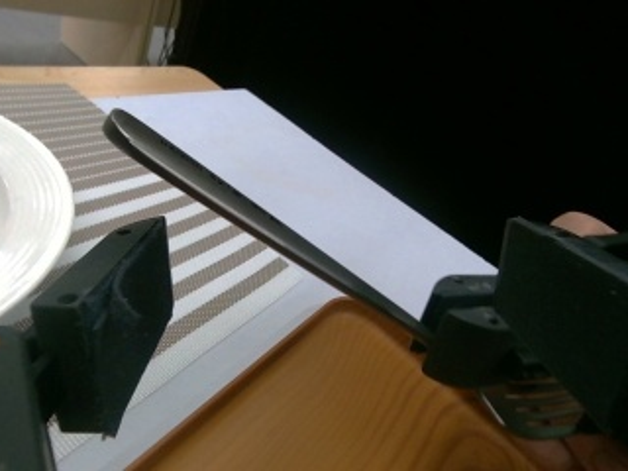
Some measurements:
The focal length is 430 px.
Give the depth of the spot at pixel (442,256) relative to the camera. Measure in m. Digits only.
Answer:
0.447
Relative to the spot at pixel (65,191), how far back does the spot at pixel (108,228) sit? Measure in m. Digits only.
Answer:
0.044
Camera distance of the spot at pixel (122,85)? Measure in m. Digits only.
Answer:
0.470
Find the distance between the spot at pixel (454,212) and the camera. Measure in m. Digits only.
Answer:
1.069
